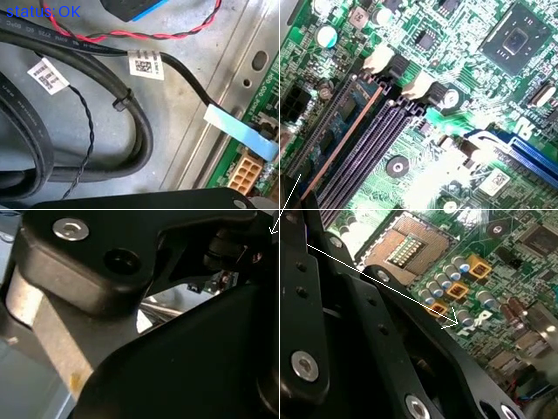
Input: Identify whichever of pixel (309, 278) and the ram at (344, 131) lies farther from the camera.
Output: ram at (344, 131)
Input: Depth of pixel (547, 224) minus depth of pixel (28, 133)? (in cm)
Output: 5.4
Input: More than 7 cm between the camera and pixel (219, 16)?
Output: Yes
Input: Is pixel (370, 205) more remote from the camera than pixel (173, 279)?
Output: Yes
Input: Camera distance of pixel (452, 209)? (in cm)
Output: 18.7
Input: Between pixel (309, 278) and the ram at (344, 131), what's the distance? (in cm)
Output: 8.6
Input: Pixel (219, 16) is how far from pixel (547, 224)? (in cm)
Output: 21.0
